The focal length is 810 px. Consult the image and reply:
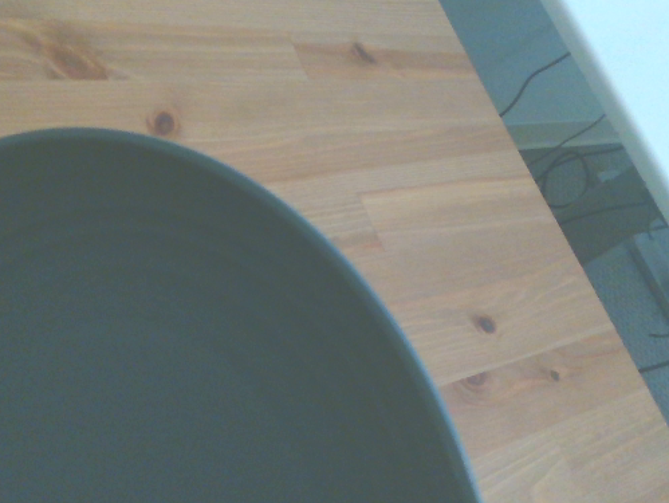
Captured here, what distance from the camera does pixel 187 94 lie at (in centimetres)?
49.7

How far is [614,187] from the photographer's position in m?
0.886

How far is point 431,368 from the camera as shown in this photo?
0.497 metres

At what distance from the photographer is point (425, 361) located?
497 mm

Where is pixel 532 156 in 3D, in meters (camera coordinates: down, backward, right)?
(-0.204, -1.754, 0.423)

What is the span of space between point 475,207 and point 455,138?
6.1 centimetres

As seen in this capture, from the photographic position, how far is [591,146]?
1.798 meters

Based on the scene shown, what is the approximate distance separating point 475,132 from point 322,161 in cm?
16.0

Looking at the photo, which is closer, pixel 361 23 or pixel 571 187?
pixel 361 23

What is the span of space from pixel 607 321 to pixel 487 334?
0.410 ft

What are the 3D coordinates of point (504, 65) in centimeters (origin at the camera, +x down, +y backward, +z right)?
(-33.1, -145.7, 30.1)

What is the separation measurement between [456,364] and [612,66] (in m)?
0.400

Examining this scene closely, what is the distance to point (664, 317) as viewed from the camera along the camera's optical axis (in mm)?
1885

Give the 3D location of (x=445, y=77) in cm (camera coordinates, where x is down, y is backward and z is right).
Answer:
(-13.9, -65.1, 8.8)

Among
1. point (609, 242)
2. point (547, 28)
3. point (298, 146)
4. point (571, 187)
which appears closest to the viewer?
point (298, 146)

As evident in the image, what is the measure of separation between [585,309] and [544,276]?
3.9 cm

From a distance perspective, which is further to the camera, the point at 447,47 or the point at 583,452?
the point at 447,47

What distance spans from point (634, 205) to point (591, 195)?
5.2cm

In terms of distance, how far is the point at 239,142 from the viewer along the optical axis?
502mm

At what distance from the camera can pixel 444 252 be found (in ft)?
1.812

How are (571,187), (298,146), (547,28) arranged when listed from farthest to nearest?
1. (571,187)
2. (547,28)
3. (298,146)

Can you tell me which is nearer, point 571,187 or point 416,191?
point 416,191

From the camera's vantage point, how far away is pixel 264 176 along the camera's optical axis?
1.641ft
